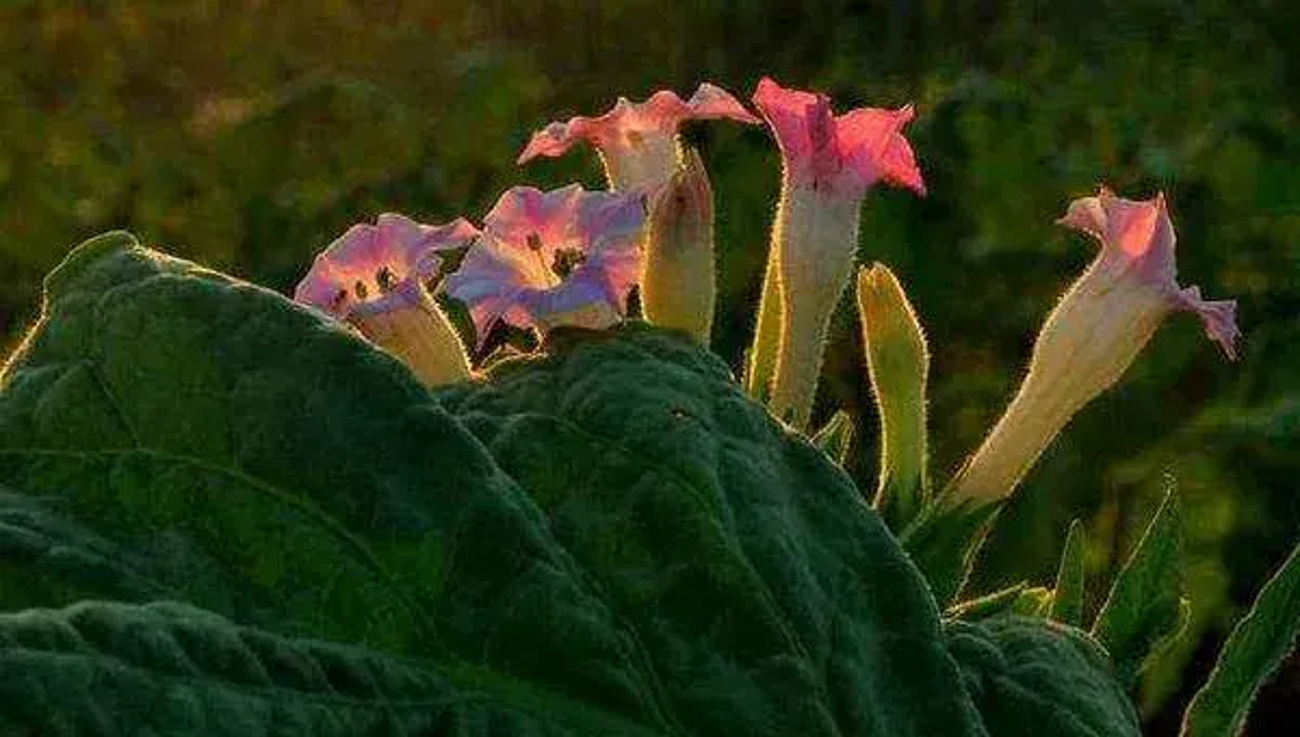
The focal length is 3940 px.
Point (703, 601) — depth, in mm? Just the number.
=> 469
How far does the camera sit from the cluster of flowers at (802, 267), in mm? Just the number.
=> 597
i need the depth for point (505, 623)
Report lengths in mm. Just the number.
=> 461
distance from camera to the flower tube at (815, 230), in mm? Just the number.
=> 596
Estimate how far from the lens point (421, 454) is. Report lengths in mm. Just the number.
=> 462
